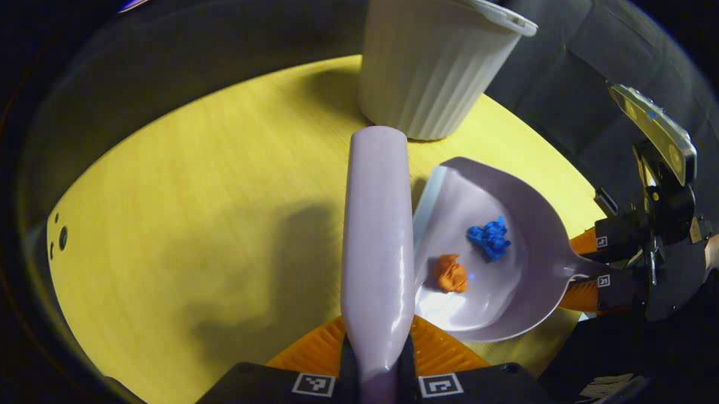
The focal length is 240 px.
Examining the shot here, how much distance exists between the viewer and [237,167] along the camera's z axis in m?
0.251

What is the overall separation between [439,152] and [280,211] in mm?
211

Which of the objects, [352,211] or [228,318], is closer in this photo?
[352,211]

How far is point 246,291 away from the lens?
0.186 m

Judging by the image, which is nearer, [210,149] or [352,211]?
[352,211]

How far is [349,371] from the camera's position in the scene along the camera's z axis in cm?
7.7

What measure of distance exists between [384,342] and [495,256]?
183mm

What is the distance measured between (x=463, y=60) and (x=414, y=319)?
0.247 meters

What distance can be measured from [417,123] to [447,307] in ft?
0.781

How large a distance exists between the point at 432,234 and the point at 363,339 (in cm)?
15.3

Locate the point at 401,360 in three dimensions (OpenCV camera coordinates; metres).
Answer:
(0.018, 0.082, 0.086)

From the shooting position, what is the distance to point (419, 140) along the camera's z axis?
0.302 metres

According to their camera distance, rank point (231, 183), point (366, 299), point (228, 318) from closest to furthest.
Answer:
point (366, 299) < point (228, 318) < point (231, 183)

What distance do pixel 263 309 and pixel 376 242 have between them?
14.5 centimetres

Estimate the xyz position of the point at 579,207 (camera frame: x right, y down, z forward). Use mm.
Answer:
(356, 8, 267)

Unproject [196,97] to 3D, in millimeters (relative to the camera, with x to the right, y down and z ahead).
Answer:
(-309, -222, 330)

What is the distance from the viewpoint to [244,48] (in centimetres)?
30.3

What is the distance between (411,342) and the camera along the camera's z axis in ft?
0.322

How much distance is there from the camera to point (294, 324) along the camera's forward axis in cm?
17.8

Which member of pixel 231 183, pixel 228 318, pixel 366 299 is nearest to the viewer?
pixel 366 299

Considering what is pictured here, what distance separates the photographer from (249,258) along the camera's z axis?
0.658 ft

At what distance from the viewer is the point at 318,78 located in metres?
0.364

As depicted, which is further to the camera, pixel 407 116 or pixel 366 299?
pixel 407 116
